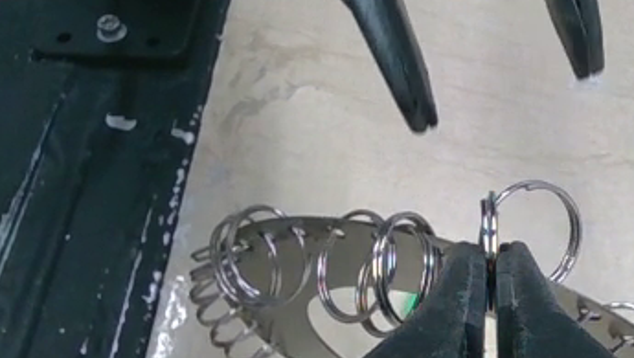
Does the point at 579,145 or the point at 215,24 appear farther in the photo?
the point at 215,24

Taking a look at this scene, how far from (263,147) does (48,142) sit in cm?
8.9

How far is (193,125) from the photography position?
375mm

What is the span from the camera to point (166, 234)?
1.124 ft

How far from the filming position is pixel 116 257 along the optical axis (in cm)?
33.7

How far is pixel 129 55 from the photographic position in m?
0.391

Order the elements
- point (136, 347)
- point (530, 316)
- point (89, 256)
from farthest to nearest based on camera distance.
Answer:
point (89, 256) → point (136, 347) → point (530, 316)

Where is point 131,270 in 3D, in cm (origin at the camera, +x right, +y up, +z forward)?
(-6.9, -3.6, 33.3)

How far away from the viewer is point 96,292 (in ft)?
1.078

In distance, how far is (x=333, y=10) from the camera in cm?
41.6

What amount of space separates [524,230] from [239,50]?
0.548 feet

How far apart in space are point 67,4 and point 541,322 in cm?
36.0

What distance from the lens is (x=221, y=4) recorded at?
421mm

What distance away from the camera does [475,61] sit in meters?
0.387

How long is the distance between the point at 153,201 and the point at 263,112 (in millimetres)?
64

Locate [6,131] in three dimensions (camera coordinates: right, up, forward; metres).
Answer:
(-0.128, 0.020, 0.376)

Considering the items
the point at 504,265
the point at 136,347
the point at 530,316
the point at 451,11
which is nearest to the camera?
the point at 530,316

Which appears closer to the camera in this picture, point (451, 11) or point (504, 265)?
point (504, 265)

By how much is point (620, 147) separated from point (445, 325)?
0.914 ft

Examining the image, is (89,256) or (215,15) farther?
(215,15)

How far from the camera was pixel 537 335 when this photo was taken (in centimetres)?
9.3

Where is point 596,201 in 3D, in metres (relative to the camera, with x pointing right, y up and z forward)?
(0.120, -0.010, 0.331)

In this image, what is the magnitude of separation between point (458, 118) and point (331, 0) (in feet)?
0.331
